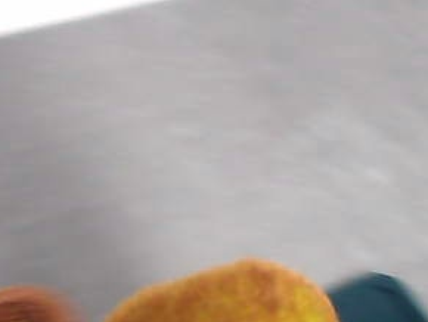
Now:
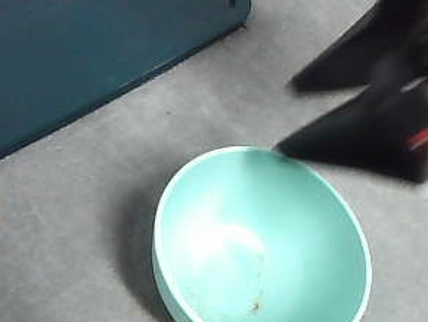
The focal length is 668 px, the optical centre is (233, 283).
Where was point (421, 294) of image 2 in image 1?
out of view
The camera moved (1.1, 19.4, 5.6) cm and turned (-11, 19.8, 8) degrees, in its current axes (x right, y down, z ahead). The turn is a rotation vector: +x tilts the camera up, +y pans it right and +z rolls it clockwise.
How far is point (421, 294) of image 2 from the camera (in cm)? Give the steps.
Match in image 1: out of view, so can't triangulate
Depth by eye ≈ 44.1 cm
